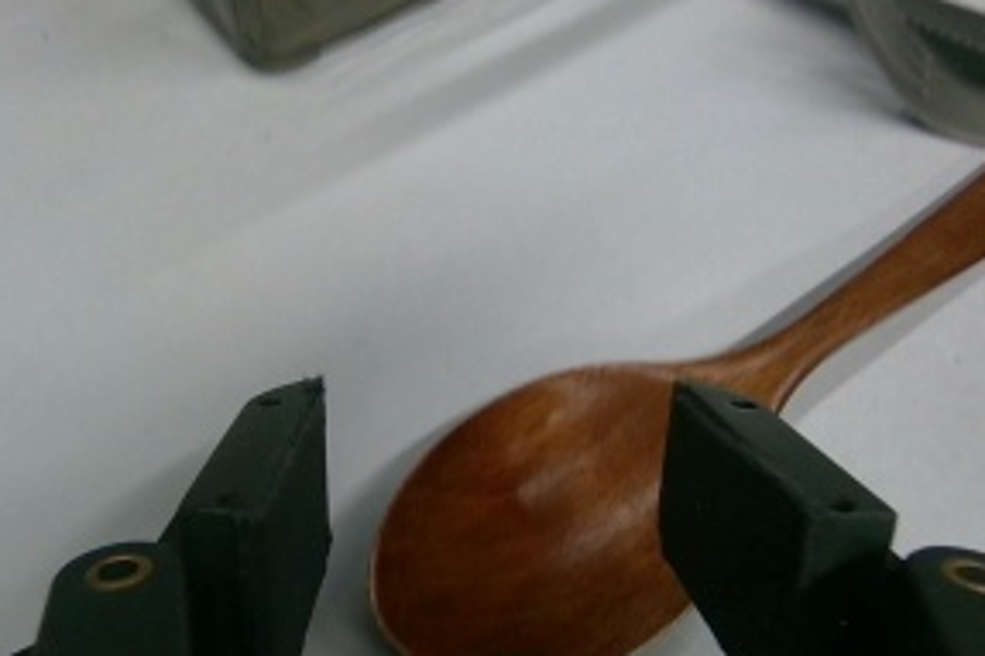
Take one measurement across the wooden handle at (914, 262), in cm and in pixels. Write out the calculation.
True size ≈ 1.2 cm
Endpoints: (899, 240), (933, 287)
Apparent size = √((933 − 899)² + (287 − 240)²) = 58 px
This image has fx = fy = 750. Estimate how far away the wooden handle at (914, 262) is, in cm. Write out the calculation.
Depth = focal length × true size / apparent size = 750 × 1.2 / 58 = 15.5 cm
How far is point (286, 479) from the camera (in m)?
0.078
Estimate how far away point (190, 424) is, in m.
0.127
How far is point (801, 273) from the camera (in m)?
0.149
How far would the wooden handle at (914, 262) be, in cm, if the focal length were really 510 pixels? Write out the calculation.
Depth = focal length × true size / apparent size = 510 × 1.2 / 58 = 10.6 cm
